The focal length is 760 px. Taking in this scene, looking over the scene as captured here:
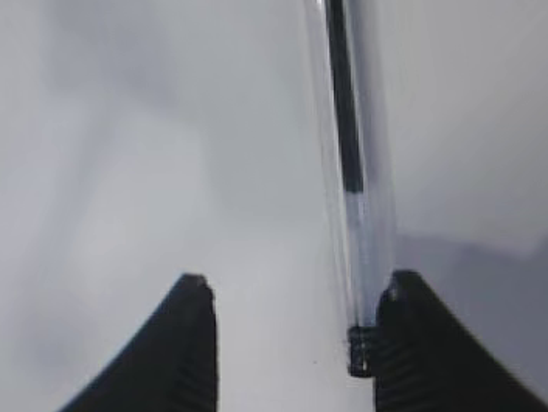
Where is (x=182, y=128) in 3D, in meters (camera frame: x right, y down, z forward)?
(-0.019, -0.017, 0.162)

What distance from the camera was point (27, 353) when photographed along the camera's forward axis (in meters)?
0.176

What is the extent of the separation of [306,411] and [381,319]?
6.2cm

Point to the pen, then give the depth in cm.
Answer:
(336, 87), 15.3 cm

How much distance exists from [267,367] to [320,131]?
5.2 cm

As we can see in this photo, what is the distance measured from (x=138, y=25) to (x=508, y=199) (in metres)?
0.085

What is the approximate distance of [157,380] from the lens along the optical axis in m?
0.088

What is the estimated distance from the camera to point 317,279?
0.532 ft

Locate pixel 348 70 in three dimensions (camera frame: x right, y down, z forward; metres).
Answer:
(0.015, -0.027, 0.153)

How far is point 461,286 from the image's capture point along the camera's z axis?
157mm

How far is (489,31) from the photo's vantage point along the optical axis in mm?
148

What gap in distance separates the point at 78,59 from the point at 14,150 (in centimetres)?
2.5

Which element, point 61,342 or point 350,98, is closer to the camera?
point 350,98

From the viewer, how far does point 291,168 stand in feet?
0.522

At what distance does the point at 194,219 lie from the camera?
164 mm

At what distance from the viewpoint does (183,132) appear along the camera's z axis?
162mm
